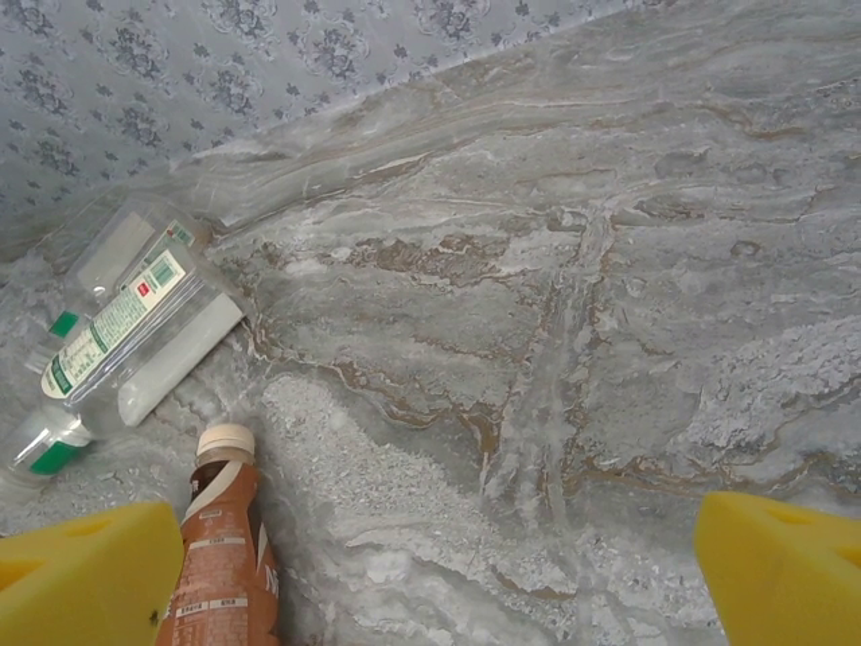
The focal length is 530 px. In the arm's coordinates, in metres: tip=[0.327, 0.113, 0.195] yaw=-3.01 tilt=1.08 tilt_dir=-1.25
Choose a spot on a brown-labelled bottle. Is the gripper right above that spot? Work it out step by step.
Brown-labelled bottle: pixel (222, 551)
Going straight down, the gripper lands at: (575, 617)
Gap right in the picture ≈ -0.153 m
Gap up in the picture ≈ 0.030 m
Picture right, in the arm's axes = (cos(yaw), sin(yaw)) = (cos(-3.01), sin(-3.01)) = (-0.991, -0.131)
Picture up, in the arm's axes = (-sin(yaw), cos(yaw)) = (0.131, -0.991)
Move = gap right · picture right + gap up · picture up = -0.153 · (-0.991, -0.131) + 0.030 · (0.131, -0.991) = (0.156, -0.010) m
Goal = tip + move = (0.327, 0.113) + (0.156, -0.010) = (0.483, 0.103) m
Distance to move = √(0.156² + (-0.010)²) = 0.156 m
Lined up (within 0.02 m)? 0.156 ≥ 0.02, so no
